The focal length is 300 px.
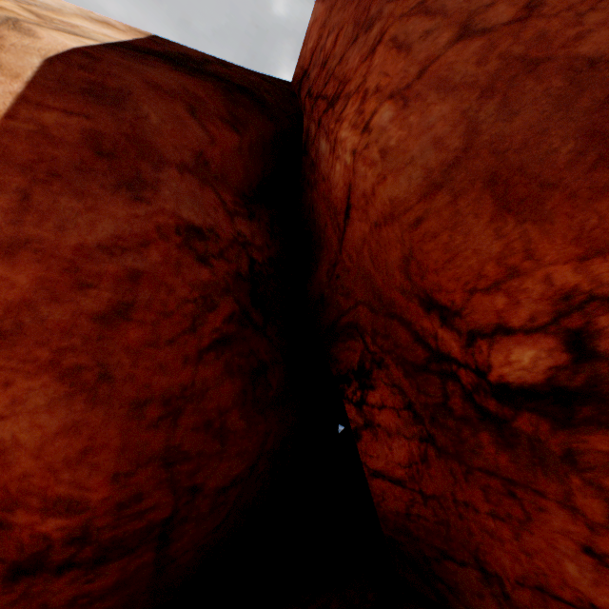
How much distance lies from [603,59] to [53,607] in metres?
7.12

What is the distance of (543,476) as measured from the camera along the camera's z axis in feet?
9.32

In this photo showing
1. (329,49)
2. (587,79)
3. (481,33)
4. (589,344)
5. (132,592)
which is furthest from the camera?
(329,49)

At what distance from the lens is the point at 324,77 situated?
4641 mm

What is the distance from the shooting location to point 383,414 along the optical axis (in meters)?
4.53

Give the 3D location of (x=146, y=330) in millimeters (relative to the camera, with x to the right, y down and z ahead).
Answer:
(-1637, 270, 3146)

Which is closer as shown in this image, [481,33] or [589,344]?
[589,344]

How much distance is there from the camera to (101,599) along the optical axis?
3.20m

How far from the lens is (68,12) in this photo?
13.1 feet

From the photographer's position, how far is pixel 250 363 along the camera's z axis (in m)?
4.23

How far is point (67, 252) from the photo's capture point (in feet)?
9.64

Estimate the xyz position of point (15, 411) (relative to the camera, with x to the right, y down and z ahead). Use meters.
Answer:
(-2.57, 0.95, 2.71)

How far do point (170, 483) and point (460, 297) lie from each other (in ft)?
12.3

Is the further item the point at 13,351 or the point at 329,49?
the point at 329,49

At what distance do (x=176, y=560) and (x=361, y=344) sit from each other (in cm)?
370

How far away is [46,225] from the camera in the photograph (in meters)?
2.94

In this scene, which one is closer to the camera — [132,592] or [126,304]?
[126,304]

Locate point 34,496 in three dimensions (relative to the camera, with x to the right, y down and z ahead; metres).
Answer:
(-2.44, 1.73, 2.75)

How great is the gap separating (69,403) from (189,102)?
12.0ft

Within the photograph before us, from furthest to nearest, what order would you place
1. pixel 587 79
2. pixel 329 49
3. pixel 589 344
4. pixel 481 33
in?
pixel 329 49 > pixel 481 33 > pixel 587 79 > pixel 589 344

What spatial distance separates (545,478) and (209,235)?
4291 millimetres

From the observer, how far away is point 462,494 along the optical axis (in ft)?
12.2

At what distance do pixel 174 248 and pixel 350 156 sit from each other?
8.01ft
